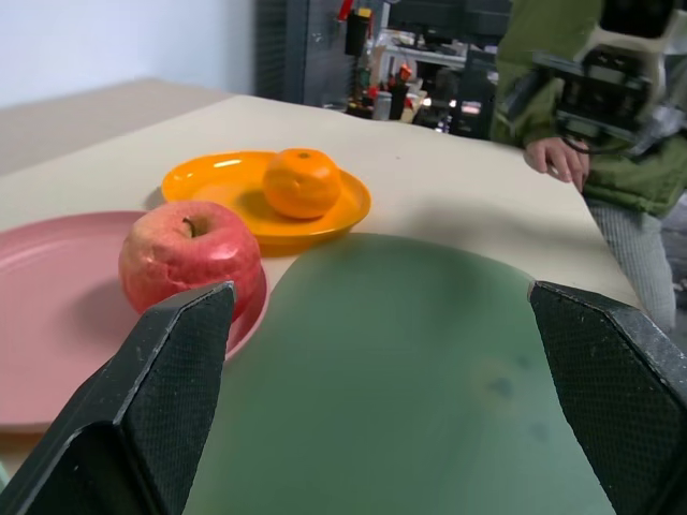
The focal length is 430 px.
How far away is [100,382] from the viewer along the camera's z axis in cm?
6.1

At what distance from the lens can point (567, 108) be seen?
0.976ft

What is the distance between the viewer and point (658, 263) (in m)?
0.796

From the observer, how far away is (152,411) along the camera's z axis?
0.205 feet

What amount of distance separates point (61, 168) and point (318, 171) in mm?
276

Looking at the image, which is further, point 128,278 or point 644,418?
point 128,278

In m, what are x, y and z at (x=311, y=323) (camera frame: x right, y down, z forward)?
(-0.021, 0.041, 0.271)

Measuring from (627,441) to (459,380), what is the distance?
185 mm

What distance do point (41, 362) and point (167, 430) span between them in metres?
0.198

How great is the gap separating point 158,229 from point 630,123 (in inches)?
11.80

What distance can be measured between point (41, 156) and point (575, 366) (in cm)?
54.2

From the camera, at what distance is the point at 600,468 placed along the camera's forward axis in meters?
0.074

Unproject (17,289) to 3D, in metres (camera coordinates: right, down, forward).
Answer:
(-0.200, 0.018, 0.256)

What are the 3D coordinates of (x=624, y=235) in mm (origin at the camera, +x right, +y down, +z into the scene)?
(532, -46, 796)

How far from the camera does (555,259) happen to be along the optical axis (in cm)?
39.5

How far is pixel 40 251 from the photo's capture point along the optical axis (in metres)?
0.287

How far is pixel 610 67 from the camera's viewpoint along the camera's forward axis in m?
0.272

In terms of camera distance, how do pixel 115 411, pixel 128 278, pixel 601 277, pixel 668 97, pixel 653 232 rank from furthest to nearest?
1. pixel 653 232
2. pixel 601 277
3. pixel 668 97
4. pixel 128 278
5. pixel 115 411

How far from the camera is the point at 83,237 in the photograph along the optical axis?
307mm

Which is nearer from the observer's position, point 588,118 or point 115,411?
point 115,411

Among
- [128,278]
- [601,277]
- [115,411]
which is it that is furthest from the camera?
[601,277]

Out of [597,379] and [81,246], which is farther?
[81,246]
